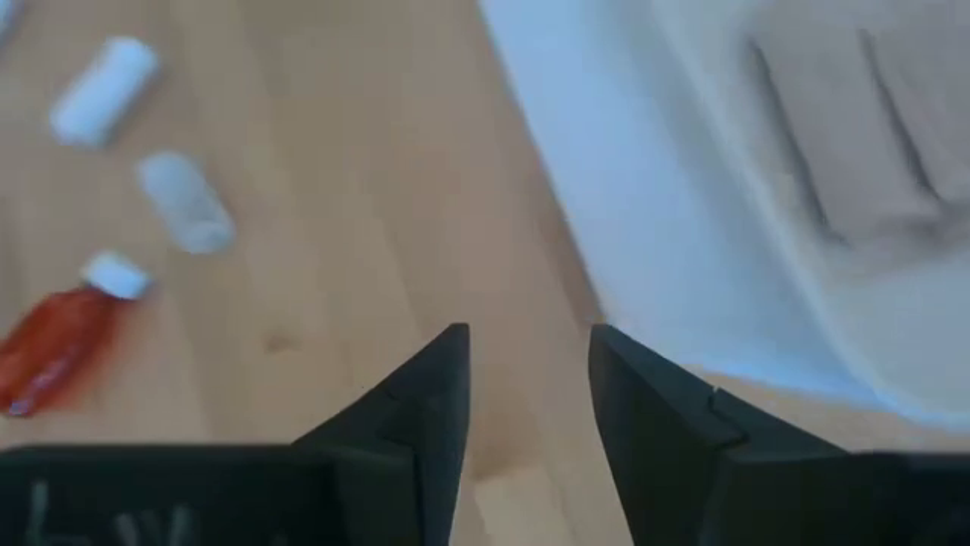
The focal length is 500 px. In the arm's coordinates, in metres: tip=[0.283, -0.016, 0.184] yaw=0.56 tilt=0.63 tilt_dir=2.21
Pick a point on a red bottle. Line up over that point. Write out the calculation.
Red bottle: at (62, 332)
Going straight down, the gripper lands at: (520, 390)
Gap right in the image ~ -0.262 m
Gap up in the image ~ 0.030 m
Image right, in the arm's axes = (cos(yaw), sin(yaw)) = (cos(0.56), sin(0.56)) = (0.847, 0.531)
Image up, in the arm's axes = (-sin(yaw), cos(yaw)) = (-0.531, 0.847)
Move = gap right * image right + gap up * image up = -0.262 * (0.847, 0.531) + 0.030 * (-0.531, 0.847) = (-0.238, -0.114) m
New position = tip + move = (0.283, -0.016) + (-0.238, -0.114) = (0.045, -0.130) m
Length of the move = sqrt((-0.238)**2 + (-0.114)**2) = 0.264 m
Lined up already (within 0.02 m)? 0.264 >= 0.02, so no
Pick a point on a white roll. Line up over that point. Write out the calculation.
White roll: at (88, 111)
Going straight down, the gripper lands at: (520, 390)
Gap right in the image ~ -0.280 m
Gap up in the image ~ 0.175 m
Image right, in the arm's axes = (cos(yaw), sin(yaw)) = (cos(0.56), sin(0.56)) = (0.847, 0.531)
Image up, in the arm's axes = (-sin(yaw), cos(yaw)) = (-0.531, 0.847)
Move = gap right * image right + gap up * image up = -0.280 * (0.847, 0.531) + 0.175 * (-0.531, 0.847) = (-0.330, 0.000) m
New position = tip + move = (0.283, -0.016) + (-0.330, 0.000) = (-0.047, -0.016) m
Length of the move = sqrt((-0.330)**2 + 0.000**2) = 0.330 m
Lined up already (within 0.02 m)? 0.330 >= 0.02, so no
